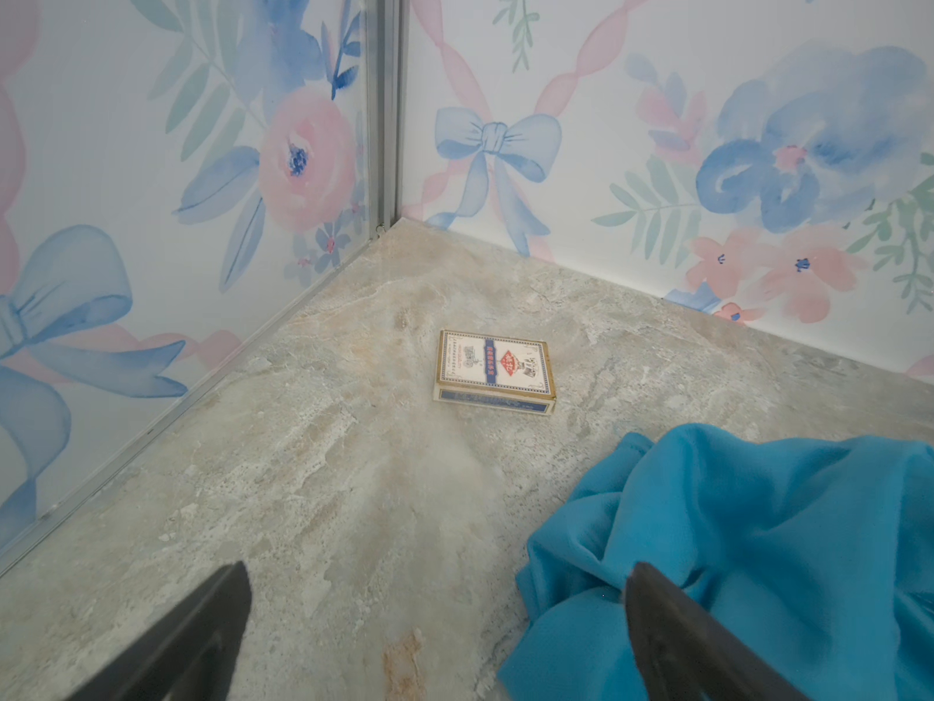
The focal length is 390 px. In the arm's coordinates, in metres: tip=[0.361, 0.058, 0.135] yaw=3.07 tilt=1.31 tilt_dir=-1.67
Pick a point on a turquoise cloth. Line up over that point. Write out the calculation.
Turquoise cloth: at (836, 548)
Where the gripper would land: (407, 699)
Gap right in the image: about 0.144 m
Gap up in the image: about 0.022 m
Image right, in the arm's axes = (cos(yaw), sin(yaw)) = (cos(3.07), sin(3.07)) = (-0.997, 0.072)
Image up, in the arm's axes = (-sin(yaw), cos(yaw)) = (-0.072, -0.997)
Move = gap right * image right + gap up * image up = 0.144 * (-0.997, 0.072) + 0.022 * (-0.072, -0.997) = (-0.145, -0.012) m
Target = tip + move = (0.361, 0.058) + (-0.145, -0.012) = (0.216, 0.046) m
Length of the move = sqrt((-0.145)^2 + (-0.012)^2) = 0.145 m
Lined up to begin with (within 0.02 m)? 0.145 >= 0.02, so no
